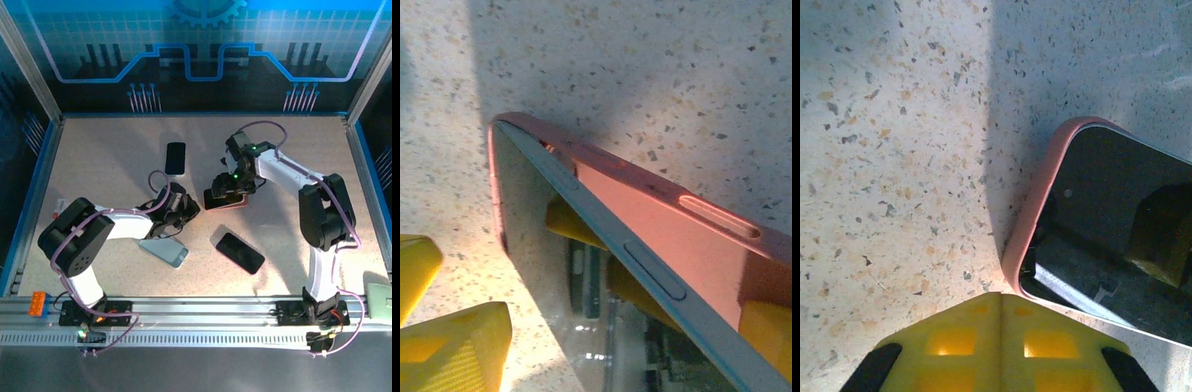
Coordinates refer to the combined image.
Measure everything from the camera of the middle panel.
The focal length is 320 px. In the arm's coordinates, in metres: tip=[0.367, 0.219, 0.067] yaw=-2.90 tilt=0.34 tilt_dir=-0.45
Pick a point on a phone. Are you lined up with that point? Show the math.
Phone: pixel (635, 261)
Going straight down, the gripper lands at: (656, 247)
Error right in the image ≈ 0.006 m (measured in the arm's xy plane; from this camera angle, the point appears left of the landing spot)
Error up in the image ≈ 0.025 m (measured in the arm's xy plane; from this camera angle, the point appears below the landing spot)
Image right, in the arm's axes = (cos(yaw), sin(yaw)) = (cos(-2.90), sin(-2.90)) = (-0.971, -0.239)
Image up, in the arm's axes = (-sin(yaw), cos(yaw)) = (0.239, -0.971)
Move = error right × image right + error up × image up = 0.006 × (-0.971, -0.239) + 0.025 × (0.239, -0.971) = (0.000, -0.026) m
New position = tip + move = (0.367, 0.219) + (0.000, -0.026) = (0.367, 0.193) m
Length of the move = √(0.000² + (-0.026)²) = 0.026 m
Lined up (within 0.02 m)? 0.026 ≥ 0.02, so no
